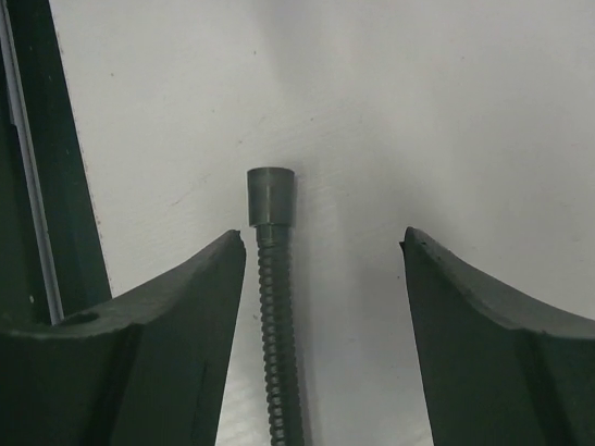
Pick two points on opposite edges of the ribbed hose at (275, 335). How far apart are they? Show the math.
Actual span ≈ 1.3 cm
Edge pixels: (262, 336), (292, 334)
Span in the image = sqrt((292 - 262)^2 + (336 - 334)^2) = 30 px
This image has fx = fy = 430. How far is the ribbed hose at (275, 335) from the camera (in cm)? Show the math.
Depth = focal length * actual span / span in the image = 430 * 1.3 / 30 = 18.6 cm
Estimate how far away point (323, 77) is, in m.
0.219
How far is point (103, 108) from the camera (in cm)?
22.7
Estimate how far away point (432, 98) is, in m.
0.211
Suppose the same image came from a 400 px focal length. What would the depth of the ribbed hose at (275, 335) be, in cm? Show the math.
Depth = focal length * actual span / span in the image = 400 * 1.3 / 30 = 17.3 cm
